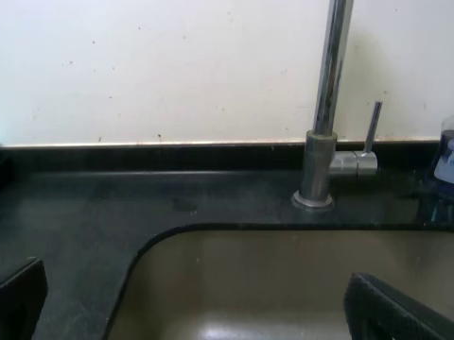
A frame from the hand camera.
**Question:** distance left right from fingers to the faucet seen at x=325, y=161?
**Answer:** My estimate is 16 centimetres right.

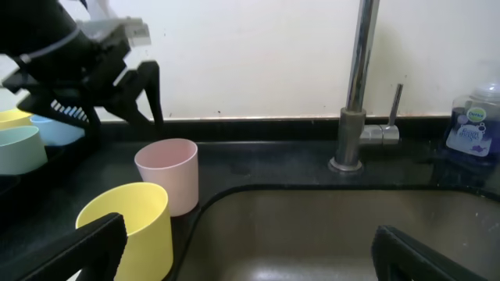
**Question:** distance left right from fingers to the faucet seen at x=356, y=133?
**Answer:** My estimate is 16 centimetres right.

